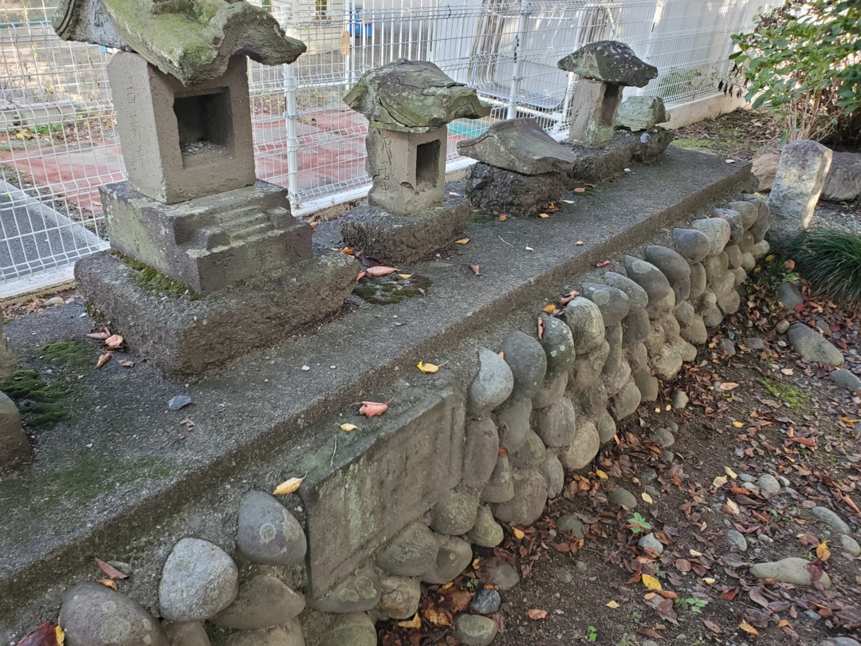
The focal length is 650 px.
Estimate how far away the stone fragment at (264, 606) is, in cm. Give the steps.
Edge pixels: (219, 612), (301, 612)
Physical span ≈ 25.7 cm
Span in pixels = 301 − 219 = 82 px
Distance from the camera = focal length × physical span / span in pixels = 650 × 25.7 / 82 = 203.7 cm
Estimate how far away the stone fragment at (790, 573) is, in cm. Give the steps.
Edge pixels: (749, 568), (831, 582)
Physical span ≈ 38.4 cm
Span in pixels = √((831 − 749)² + (582 − 568)²) = 83 px
Distance from the camera = focal length × physical span / span in pixels = 650 × 38.4 / 83 = 300.7 cm
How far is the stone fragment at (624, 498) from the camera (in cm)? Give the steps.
Edge pixels: (608, 492), (637, 504)
Physical span ≈ 13.4 cm
Span in pixels = √((637 − 608)² + (504 − 492)²) = 31 px
Distance from the camera = focal length × physical span / span in pixels = 650 × 13.4 / 31 = 281.0 cm
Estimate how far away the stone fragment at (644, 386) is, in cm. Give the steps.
Edge pixels: (642, 367), (654, 401)
Physical span ≈ 14.9 cm
Span in pixels = √((654 − 642)² + (401 − 367)²) = 36 px
Distance from the camera = focal length × physical span / span in pixels = 650 × 14.9 / 36 = 269.0 cm
